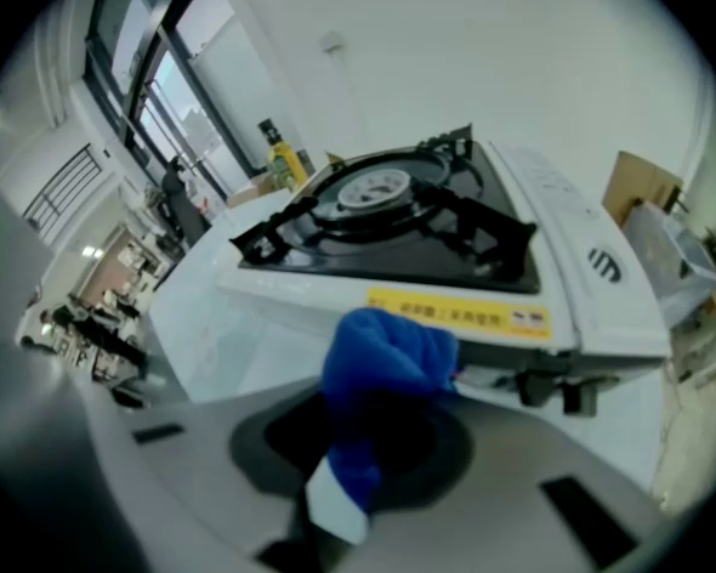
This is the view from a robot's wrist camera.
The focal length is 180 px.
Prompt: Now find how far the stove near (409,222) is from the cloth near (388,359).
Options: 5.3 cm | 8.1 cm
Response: 8.1 cm

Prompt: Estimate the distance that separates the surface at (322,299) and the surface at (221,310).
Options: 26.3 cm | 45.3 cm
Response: 26.3 cm

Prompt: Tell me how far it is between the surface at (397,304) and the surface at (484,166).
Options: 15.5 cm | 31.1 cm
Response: 15.5 cm

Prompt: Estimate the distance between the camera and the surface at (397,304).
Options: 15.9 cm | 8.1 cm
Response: 8.1 cm

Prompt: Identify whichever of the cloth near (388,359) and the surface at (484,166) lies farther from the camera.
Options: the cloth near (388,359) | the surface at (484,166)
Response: the surface at (484,166)

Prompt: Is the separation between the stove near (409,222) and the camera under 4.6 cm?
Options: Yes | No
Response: No

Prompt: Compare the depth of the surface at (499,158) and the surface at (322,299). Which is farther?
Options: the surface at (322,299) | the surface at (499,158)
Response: the surface at (499,158)

